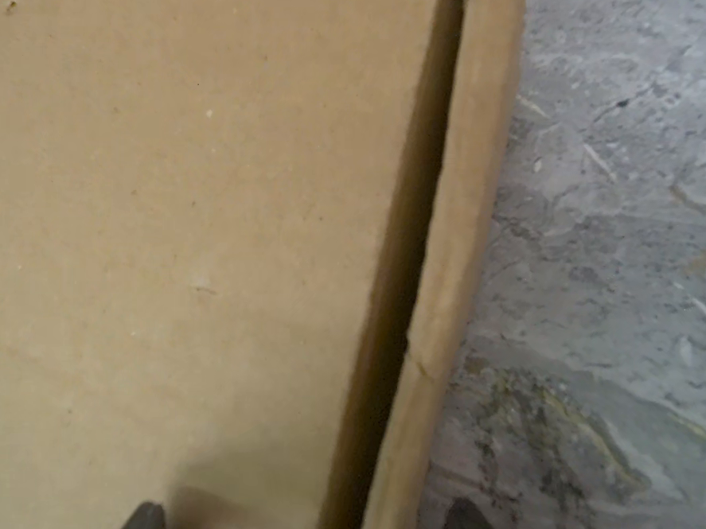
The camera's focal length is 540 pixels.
Operator: Between point (236,370) and point (635,425), which is nearer the lens? Reply in plain English.
Robot: Between point (635,425) and point (236,370), the one closer to the camera is point (236,370).
Operator: does point (454,473) sit further than 0.06 m away from the lens
(yes/no)
Robot: yes
Operator: Looking at this photo, what's the depth of point (249,470)? Reply in plain English.
Robot: The distance from the camera to point (249,470) is 0.088 m.
Operator: Report the depth value at point (492,315). Reply in plain English.
Robot: Point (492,315) lies at roughly 0.131 m from the camera.
Operator: What's the depth to point (280,180)? Reply in plain English.
Robot: Point (280,180) sits 0.093 m from the camera.
Operator: Point (39,67) is how far from the camera? Reply in plain English.
Robot: The depth of point (39,67) is 0.121 m.
